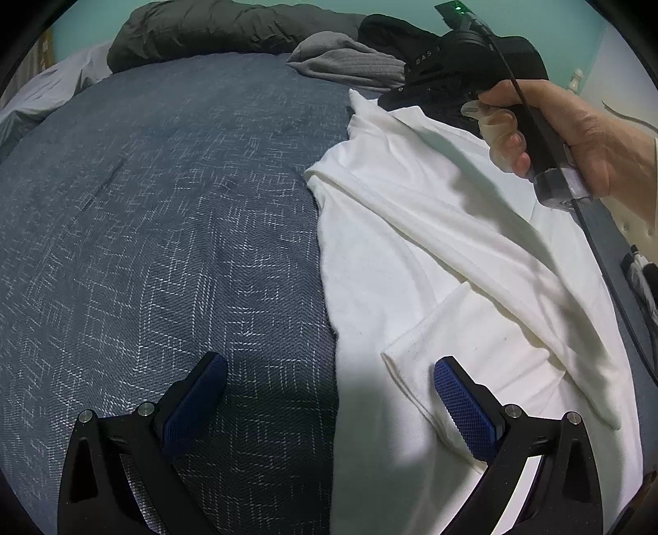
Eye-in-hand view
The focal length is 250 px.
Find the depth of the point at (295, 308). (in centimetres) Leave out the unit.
11.1
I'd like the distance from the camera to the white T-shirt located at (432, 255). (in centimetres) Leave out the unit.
13.9
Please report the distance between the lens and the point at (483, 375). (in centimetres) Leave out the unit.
10.8
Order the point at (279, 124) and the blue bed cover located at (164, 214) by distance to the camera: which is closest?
blue bed cover located at (164, 214)
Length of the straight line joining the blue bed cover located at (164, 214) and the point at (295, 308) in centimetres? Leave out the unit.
9.2
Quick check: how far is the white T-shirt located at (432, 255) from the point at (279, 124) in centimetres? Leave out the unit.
18.0
